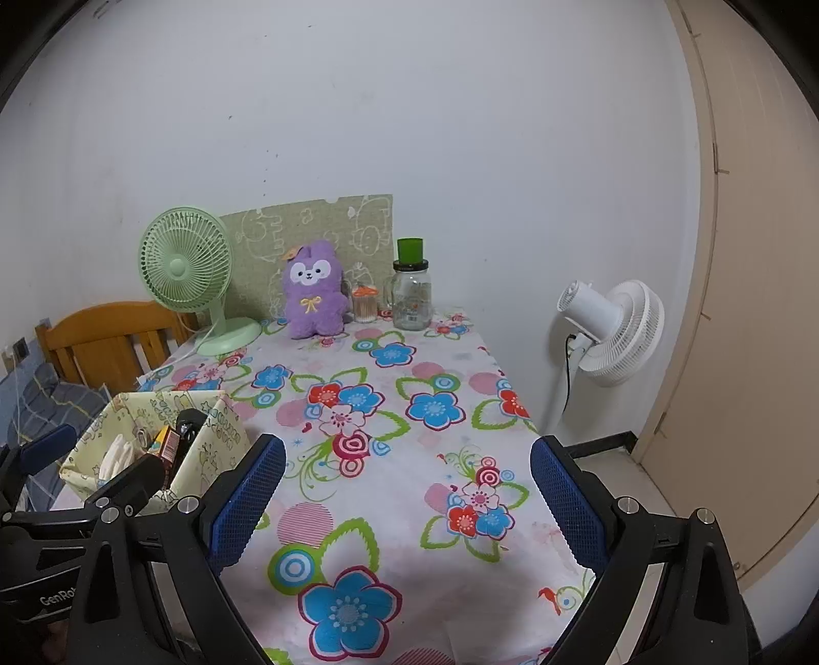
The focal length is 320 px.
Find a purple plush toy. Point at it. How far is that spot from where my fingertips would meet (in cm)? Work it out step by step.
Where the fingertips would meet: at (409, 437), depth ≈ 12.9 cm
Purple plush toy: at (312, 290), depth ≈ 63.2 cm
Ahead = object depth - fingertip depth = 63.2 - 12.9 = 50.3 cm
Right of the fingertips ≈ -19.8 cm
Down from the fingertips ≈ -16.3 cm
Distance = √(ahead² + right² + down²) = √(50.3² + (-19.8)² + (-16.3)²) = 56.5 cm
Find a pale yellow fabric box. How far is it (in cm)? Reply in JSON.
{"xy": [215, 424], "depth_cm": 26.7}
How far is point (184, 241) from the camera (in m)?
0.454
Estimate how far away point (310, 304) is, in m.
0.630
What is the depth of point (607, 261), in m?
0.771
